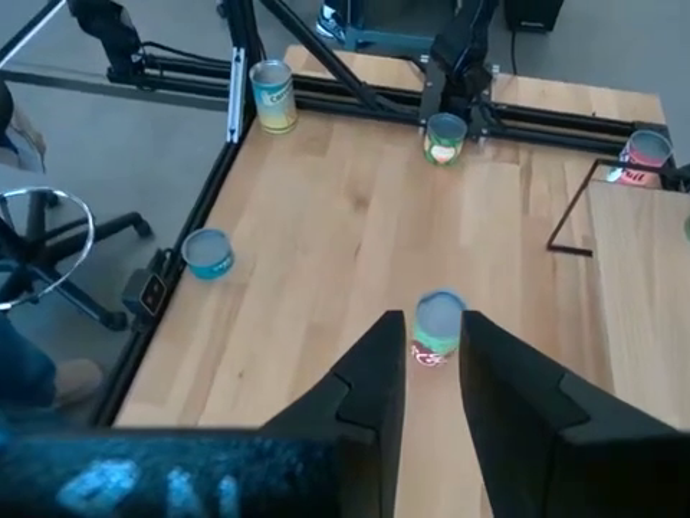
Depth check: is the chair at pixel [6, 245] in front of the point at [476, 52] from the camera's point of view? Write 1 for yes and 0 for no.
0
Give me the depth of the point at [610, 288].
47.0 centimetres.
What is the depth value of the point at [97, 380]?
139.4 centimetres.
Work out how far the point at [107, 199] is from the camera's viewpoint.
180.8 centimetres.
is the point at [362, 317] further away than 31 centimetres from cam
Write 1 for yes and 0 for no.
1
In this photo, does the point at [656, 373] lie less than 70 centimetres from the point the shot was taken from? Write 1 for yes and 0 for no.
1
